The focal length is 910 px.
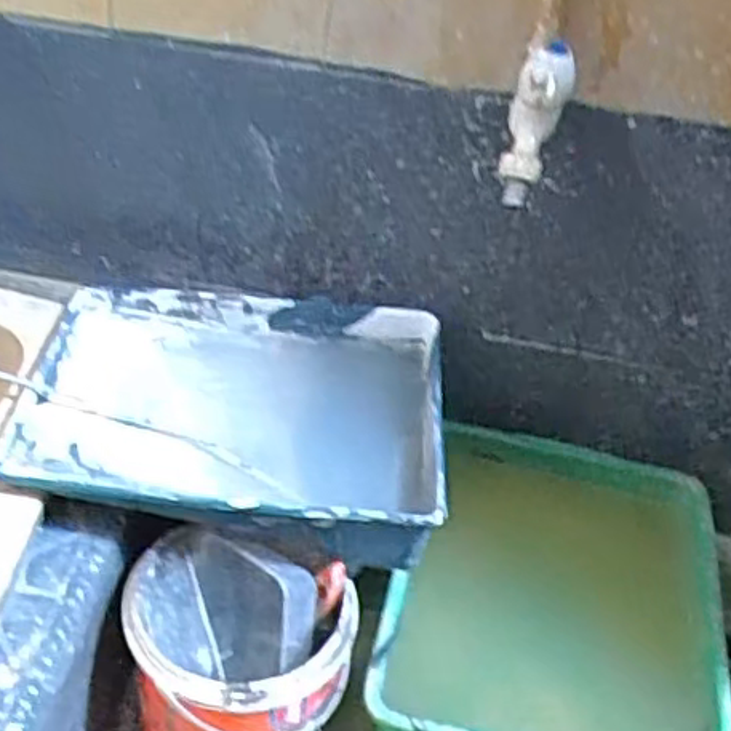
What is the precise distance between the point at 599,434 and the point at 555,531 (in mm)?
133

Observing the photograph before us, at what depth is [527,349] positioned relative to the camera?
3.258 feet

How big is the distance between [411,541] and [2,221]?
588mm

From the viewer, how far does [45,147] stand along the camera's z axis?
3.082ft

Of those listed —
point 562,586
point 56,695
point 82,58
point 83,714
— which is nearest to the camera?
point 56,695

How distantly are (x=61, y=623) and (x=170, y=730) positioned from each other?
0.457ft

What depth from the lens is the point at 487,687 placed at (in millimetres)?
903

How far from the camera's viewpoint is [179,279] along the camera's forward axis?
1006 millimetres

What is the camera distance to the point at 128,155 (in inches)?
36.69

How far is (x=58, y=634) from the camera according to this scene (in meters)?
0.679

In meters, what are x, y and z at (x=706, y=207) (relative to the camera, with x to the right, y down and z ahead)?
(0.323, -0.150, 0.892)

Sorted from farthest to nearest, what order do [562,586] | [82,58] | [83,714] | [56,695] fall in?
[562,586] > [82,58] > [83,714] > [56,695]

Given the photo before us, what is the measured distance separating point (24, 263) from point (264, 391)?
350mm

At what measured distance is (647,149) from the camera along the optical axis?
0.862 meters

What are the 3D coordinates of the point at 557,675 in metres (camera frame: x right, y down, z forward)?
(0.192, 0.310, 0.907)

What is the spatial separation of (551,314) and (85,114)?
0.516m

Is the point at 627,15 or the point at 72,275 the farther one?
the point at 72,275

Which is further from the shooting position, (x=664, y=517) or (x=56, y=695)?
(x=664, y=517)

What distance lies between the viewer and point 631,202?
89.6 centimetres

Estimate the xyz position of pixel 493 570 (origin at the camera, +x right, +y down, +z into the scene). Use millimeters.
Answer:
(135, 216, 958)

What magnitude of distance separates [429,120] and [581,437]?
16.00 inches

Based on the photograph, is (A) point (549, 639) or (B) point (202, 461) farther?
(A) point (549, 639)

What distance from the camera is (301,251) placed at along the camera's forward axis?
0.969m
